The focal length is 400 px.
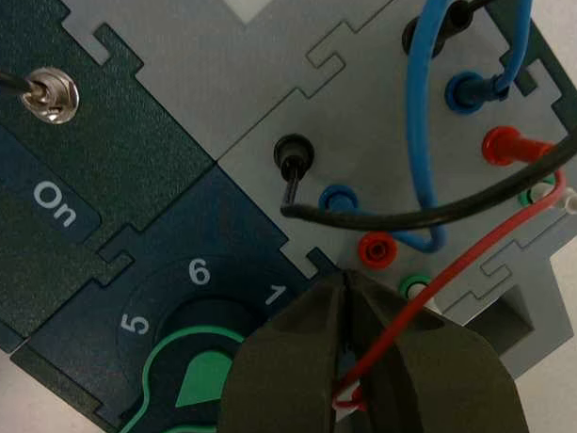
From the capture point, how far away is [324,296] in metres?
0.110

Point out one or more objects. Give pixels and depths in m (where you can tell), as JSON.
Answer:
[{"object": "looped black insulated wire", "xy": [482, 207]}, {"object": "slim white plug", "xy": [421, 295]}, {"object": "uncovered round red socket", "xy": [377, 249], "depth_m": 0.143}]

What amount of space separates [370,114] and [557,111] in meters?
0.065

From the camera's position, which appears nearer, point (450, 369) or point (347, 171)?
point (450, 369)

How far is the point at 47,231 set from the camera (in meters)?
0.144

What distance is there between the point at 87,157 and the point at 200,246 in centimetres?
4.7

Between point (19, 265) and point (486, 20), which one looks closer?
point (486, 20)

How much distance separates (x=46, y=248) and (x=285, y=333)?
0.340 ft

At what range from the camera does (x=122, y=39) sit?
12.8 cm

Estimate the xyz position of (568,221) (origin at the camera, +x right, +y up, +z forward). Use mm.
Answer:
(104, -2, 140)

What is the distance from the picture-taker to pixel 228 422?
0.230ft

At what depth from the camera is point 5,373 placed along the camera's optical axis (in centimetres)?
16.1

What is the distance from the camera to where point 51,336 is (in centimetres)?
15.4

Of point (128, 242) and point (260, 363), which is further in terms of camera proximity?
point (128, 242)

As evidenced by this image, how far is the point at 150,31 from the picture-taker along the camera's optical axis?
12.8 cm

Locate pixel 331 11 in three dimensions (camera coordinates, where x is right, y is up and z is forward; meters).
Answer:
(0.014, 0.064, 0.125)

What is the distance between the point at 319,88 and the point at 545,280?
0.113 metres

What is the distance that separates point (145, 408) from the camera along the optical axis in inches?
5.38
